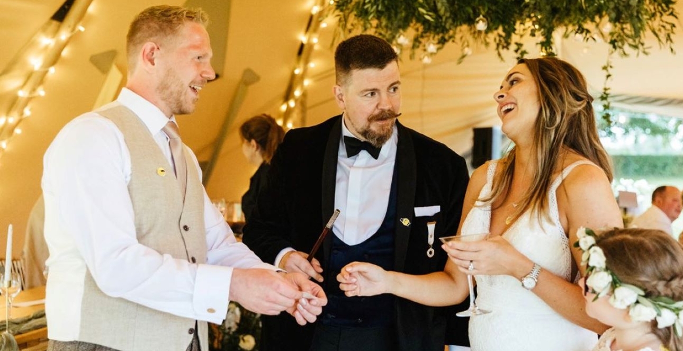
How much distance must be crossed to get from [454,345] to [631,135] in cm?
775

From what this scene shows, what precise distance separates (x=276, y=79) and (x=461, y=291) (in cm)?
523

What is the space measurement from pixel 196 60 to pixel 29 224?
7.24ft

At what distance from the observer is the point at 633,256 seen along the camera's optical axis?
1838 millimetres

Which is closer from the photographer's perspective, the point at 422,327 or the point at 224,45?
the point at 422,327

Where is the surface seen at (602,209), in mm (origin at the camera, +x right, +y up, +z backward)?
(762, -99, -2043)

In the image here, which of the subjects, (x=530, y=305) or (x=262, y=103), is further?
(x=262, y=103)

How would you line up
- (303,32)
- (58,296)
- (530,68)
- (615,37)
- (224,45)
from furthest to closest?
(303,32) > (224,45) > (615,37) > (530,68) > (58,296)

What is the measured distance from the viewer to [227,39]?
6324mm

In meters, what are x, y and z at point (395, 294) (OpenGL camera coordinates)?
(0.19, -0.41, -2.42)

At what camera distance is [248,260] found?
2.38m

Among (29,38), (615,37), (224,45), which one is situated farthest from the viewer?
(224,45)

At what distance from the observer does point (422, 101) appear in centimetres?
859

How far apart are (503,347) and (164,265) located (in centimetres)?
107

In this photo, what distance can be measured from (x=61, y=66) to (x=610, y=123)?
4.12 meters

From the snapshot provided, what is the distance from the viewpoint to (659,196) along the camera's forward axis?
757cm

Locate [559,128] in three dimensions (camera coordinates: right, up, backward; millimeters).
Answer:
(697, 149, -2240)

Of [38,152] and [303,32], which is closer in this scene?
[38,152]

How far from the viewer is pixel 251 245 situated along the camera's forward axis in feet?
9.44

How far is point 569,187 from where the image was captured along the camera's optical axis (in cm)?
211

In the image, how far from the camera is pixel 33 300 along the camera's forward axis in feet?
11.8

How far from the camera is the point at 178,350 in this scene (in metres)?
2.06

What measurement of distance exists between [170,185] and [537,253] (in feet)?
3.72
